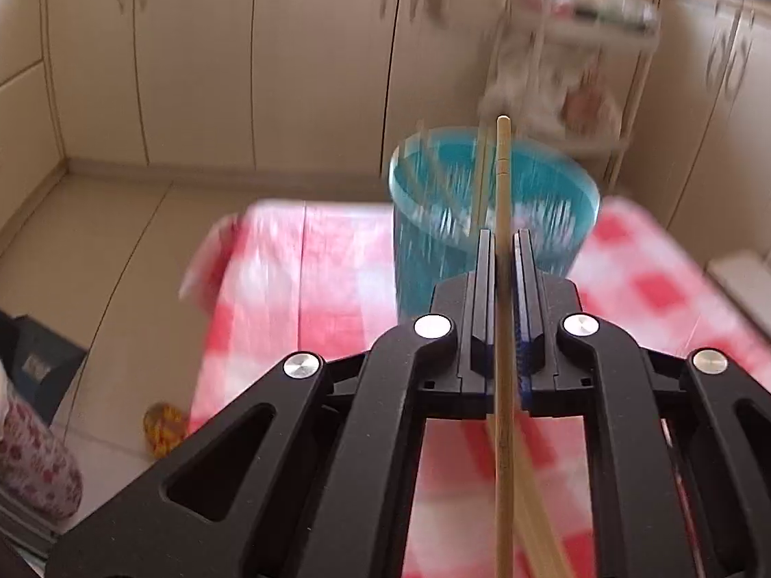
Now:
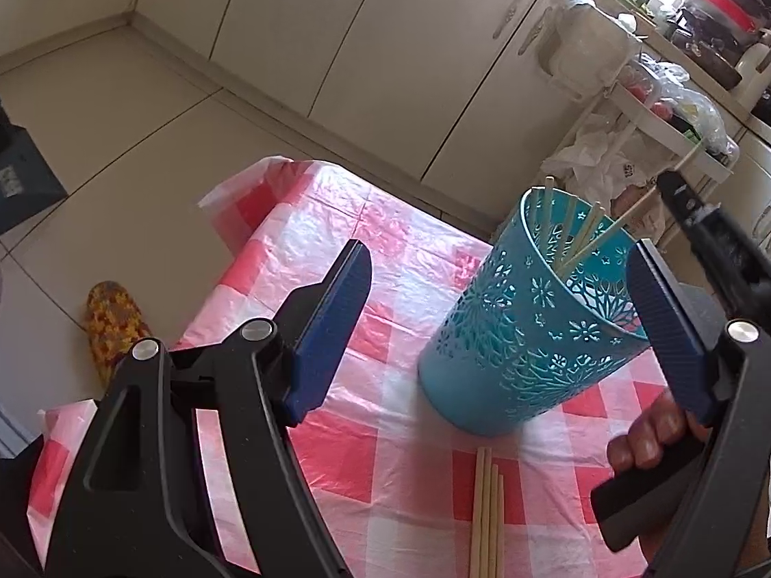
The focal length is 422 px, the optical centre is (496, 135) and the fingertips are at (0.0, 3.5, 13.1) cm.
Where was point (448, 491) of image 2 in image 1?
[468, 458]
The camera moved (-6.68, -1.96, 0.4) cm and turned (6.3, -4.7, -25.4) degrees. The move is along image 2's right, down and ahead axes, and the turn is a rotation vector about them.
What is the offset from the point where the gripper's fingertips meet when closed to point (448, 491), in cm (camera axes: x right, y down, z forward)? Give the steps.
Same point in image 1: (468, 458)
Lens distortion: too large to triangulate
Estimated depth ≈ 19.9 cm
Right of the camera ≈ -3.1 cm
Down from the camera ≈ 23.1 cm
From the fingertips = (right, down, depth) - fingertips = (-3.1, 23.1, 19.9) - (0.0, 3.5, 13.1) = (-3.1, 19.6, 6.8) cm
If I closed now, would that point be between the fingertips? no
